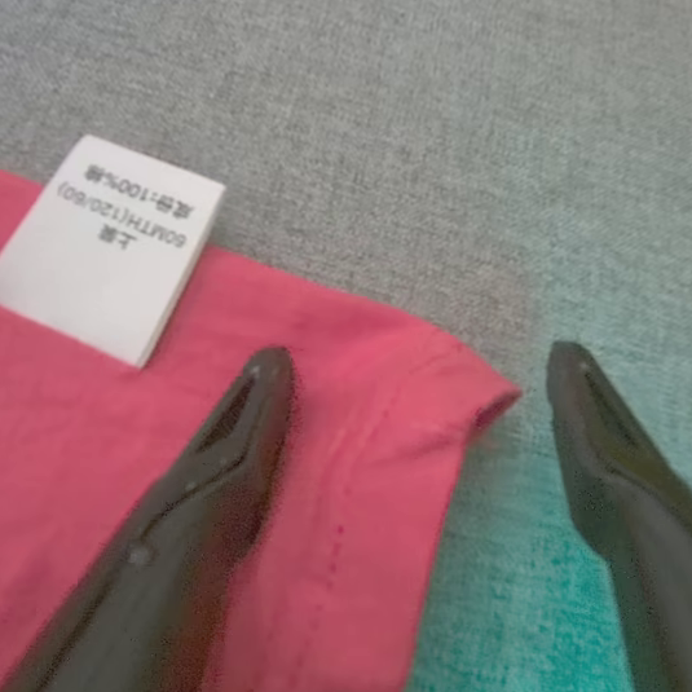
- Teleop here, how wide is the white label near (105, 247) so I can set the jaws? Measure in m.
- 0.027m or so.
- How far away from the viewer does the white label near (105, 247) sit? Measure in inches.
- Approximately 3.9in.
